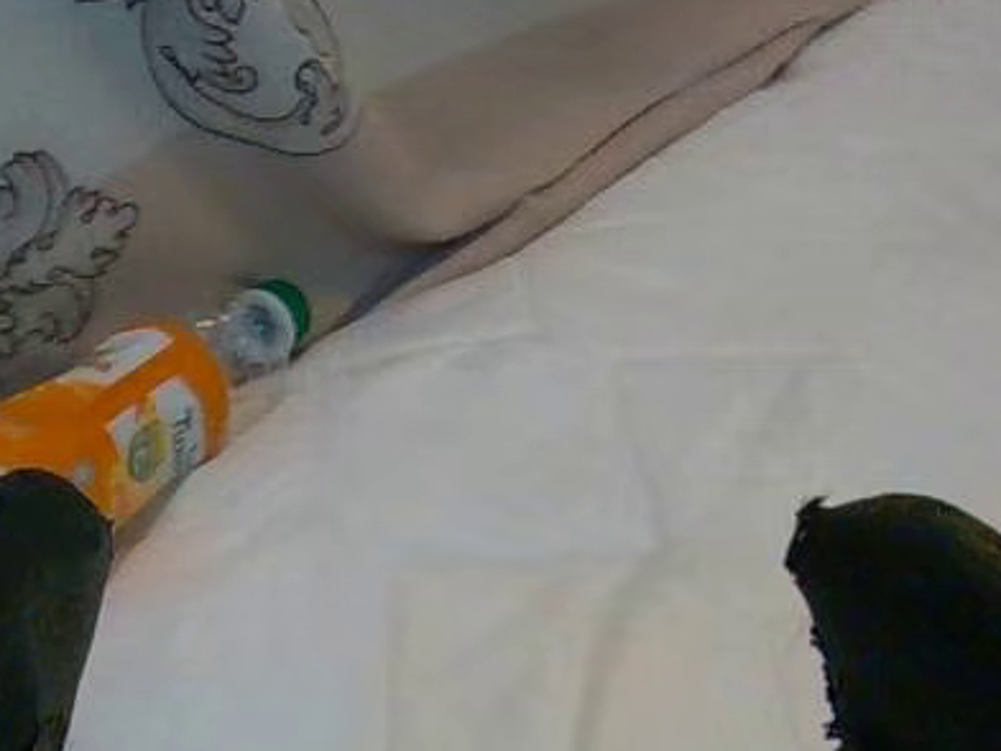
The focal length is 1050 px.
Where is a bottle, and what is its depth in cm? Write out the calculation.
Location: (134, 417)
Edges: (86, 363), (160, 494)
Size in the image = √((160 − 86)² + (494 − 363)²) = 150 px
True size ≈ 4.6 cm
Depth = focal length × true size / size in the image = 1050 × 4.6 / 150 = 32.2 cm
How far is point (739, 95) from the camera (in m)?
0.589
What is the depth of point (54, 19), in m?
0.284
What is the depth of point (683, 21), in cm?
53.7
